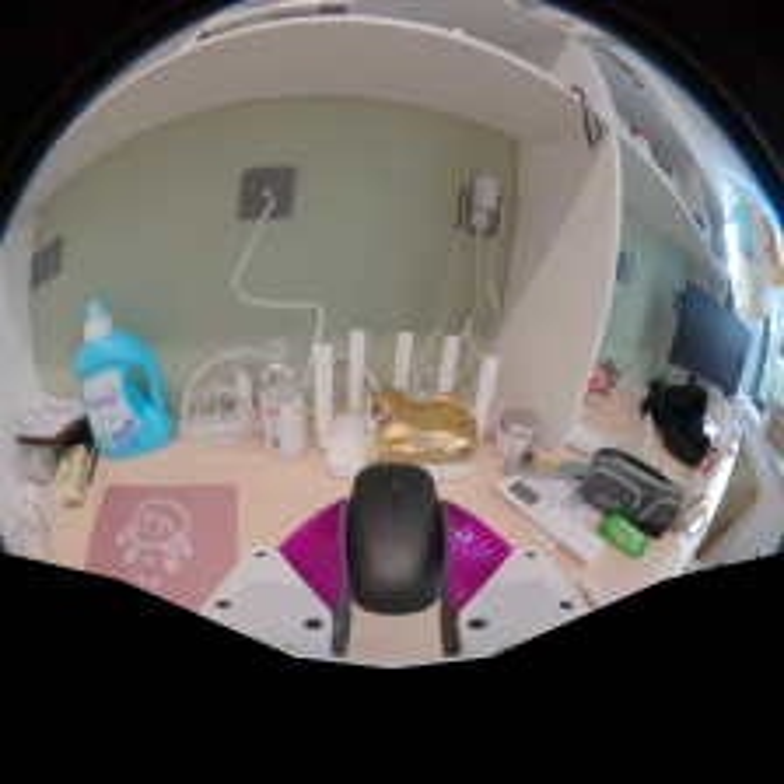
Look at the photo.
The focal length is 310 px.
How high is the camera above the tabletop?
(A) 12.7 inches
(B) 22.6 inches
A
